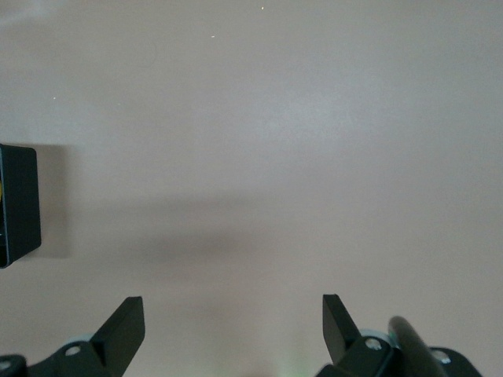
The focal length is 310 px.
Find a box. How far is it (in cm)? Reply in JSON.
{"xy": [20, 204], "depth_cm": 59.4}
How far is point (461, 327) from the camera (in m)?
0.678
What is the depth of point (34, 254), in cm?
68.7
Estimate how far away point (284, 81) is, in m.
0.618
